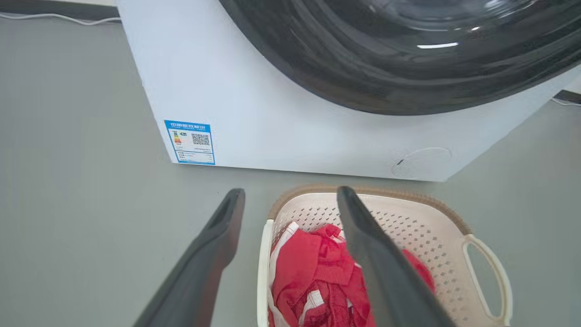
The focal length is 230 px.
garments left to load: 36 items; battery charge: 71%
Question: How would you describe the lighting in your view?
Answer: Bright and even

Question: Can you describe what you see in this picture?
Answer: My two dark gripper fingers are over a light pink basket holding red and white fabric, in front of a white washing machine on a grey floor.

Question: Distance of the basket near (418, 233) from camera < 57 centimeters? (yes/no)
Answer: Yes.

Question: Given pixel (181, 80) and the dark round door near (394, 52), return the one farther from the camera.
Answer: Pixel (181, 80).

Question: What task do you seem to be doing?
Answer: Handling laundry

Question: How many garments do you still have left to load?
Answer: 36 items

